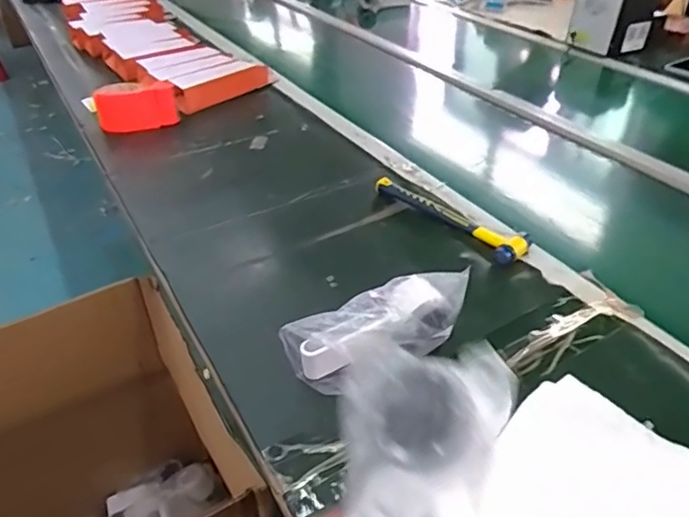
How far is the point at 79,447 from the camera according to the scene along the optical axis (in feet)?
3.488

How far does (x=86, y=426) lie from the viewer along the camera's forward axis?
41.96 inches

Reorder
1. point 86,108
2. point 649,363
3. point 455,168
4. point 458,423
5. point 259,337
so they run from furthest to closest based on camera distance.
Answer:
point 455,168 → point 86,108 → point 259,337 → point 649,363 → point 458,423

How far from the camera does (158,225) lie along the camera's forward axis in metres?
0.770

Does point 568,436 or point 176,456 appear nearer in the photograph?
point 568,436

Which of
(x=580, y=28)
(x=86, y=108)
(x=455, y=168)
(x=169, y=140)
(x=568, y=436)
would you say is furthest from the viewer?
(x=455, y=168)

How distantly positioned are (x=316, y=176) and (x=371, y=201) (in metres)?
0.110

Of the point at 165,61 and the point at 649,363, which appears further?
the point at 165,61

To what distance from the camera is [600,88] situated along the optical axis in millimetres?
1342

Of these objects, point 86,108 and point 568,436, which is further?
point 86,108

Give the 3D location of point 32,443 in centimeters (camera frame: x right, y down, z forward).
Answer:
(-59.2, 35.2, 103.7)

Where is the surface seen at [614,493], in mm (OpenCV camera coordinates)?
(207, 180, 430)

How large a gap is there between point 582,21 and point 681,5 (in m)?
0.500

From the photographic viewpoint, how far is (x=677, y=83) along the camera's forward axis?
3.949ft

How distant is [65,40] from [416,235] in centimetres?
122.0

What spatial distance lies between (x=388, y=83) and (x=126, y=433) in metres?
1.398

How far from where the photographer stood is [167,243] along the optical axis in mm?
755

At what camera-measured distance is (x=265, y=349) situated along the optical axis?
2.412 ft

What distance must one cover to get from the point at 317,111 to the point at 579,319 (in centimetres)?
69.0

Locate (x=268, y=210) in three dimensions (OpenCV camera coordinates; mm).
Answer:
(-113, -72, 814)

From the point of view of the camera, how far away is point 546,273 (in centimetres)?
69.1

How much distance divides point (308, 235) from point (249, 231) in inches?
3.41

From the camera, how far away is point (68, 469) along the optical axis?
105.6 centimetres
